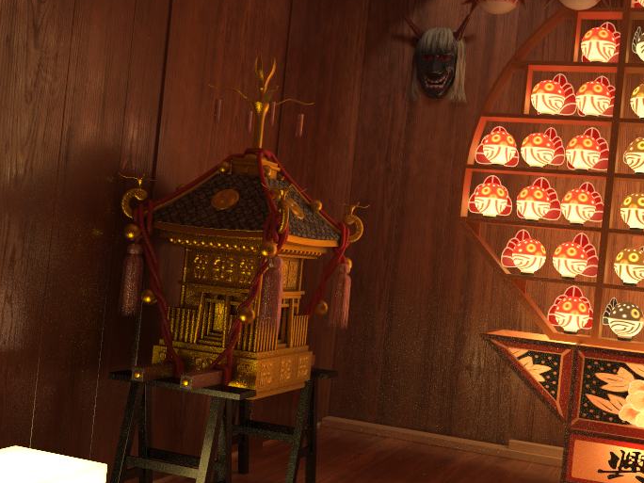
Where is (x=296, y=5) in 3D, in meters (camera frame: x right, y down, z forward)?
(-0.11, -1.02, 3.65)

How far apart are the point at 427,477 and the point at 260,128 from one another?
1.57 m

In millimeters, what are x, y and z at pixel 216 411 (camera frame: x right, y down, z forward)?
(-306, 499, 2487)

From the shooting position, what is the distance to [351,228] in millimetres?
4341

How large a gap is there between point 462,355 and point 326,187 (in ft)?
3.48

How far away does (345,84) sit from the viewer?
13.7 feet

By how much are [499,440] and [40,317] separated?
2.33m

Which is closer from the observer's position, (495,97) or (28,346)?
(28,346)

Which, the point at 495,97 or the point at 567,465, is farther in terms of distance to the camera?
the point at 495,97

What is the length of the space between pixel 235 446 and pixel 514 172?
163 cm

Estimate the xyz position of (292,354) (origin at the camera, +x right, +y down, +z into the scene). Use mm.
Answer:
(-97, 378, 2813)

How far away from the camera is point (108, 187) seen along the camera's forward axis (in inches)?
106

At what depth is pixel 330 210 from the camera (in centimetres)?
416

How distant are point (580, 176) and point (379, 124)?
1309mm

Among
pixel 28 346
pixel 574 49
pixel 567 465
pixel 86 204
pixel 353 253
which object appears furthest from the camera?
pixel 353 253

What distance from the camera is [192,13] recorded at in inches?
118

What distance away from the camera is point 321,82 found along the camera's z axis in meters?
3.95

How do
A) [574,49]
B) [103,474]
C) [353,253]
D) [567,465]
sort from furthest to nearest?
[353,253]
[574,49]
[567,465]
[103,474]

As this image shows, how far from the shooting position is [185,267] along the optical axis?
2786 mm

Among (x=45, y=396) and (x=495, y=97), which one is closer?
(x=45, y=396)

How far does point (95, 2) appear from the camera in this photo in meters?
2.58

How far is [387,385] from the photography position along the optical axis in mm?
4209

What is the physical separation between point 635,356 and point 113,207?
6.27 ft
